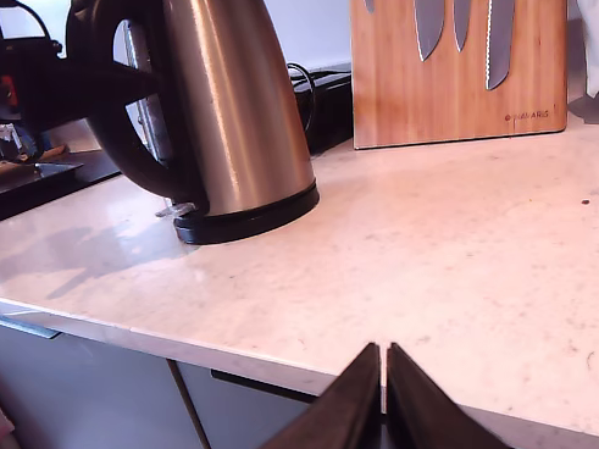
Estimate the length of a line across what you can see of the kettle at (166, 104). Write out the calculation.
Actual span ≈ 18.3 cm
Opposite edges: (91, 127), (286, 68)
Span in the image = √((286 − 91)² + (127 − 68)²) = 204 px
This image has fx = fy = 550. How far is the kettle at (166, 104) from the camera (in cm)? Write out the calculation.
Distance = focal length × actual span / span in the image = 550 × 18.3 / 204 = 49.3 cm
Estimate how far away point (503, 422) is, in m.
0.238
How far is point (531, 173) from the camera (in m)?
0.514
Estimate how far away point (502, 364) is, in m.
0.265
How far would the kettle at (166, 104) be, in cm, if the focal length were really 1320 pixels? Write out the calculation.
Distance = focal length × actual span / span in the image = 1320 × 18.3 / 204 = 118.4 cm
